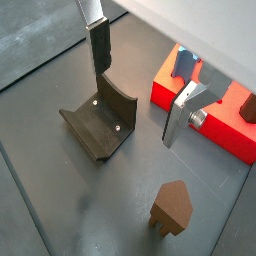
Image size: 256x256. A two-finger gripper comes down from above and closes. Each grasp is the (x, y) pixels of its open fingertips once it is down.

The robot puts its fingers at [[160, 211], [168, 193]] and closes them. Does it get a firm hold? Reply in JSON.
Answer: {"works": false, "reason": "too_narrow"}

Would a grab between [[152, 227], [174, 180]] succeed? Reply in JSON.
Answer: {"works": true}

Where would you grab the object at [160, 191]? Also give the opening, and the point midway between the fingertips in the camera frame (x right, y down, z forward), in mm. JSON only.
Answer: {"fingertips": [[153, 184], [190, 235]], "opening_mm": 64, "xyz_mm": [60, 80, 206]}

